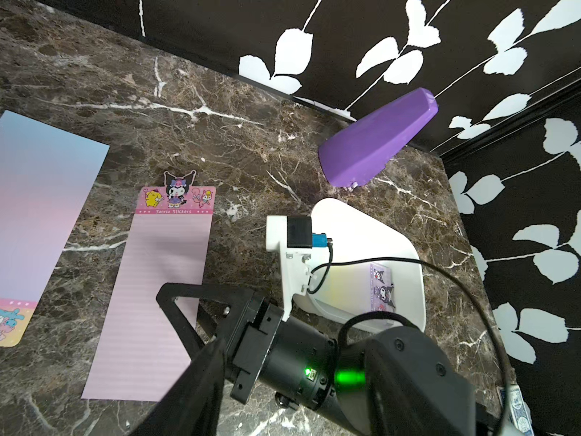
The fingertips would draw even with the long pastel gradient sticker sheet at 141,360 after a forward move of 9.7 cm.
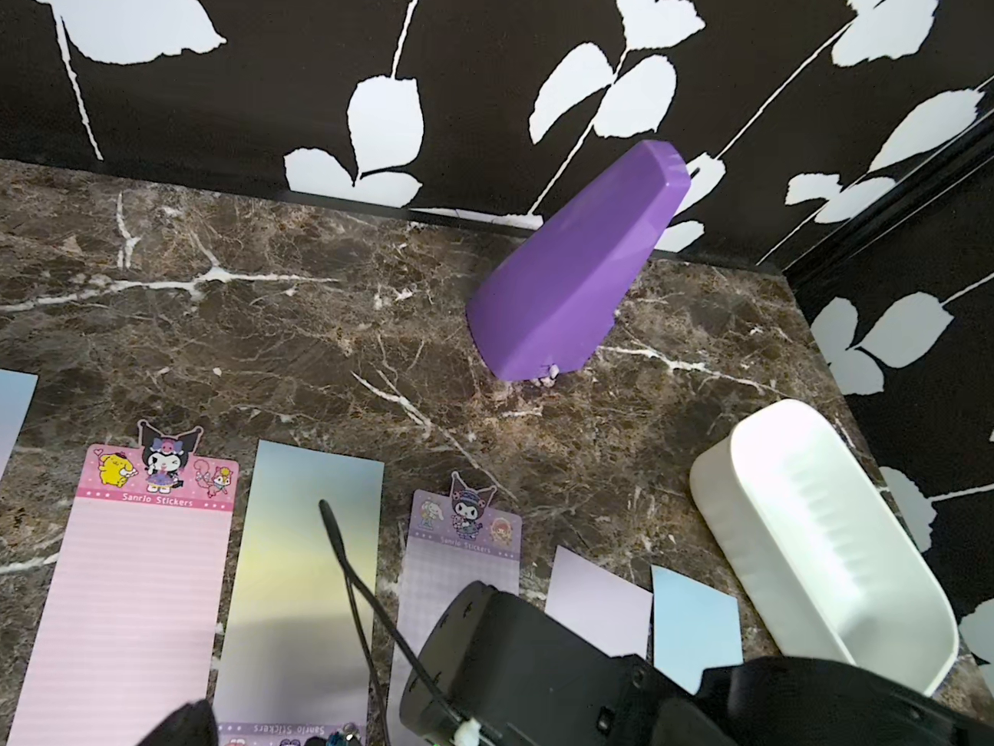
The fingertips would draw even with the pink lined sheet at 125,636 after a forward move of 16.0 cm.
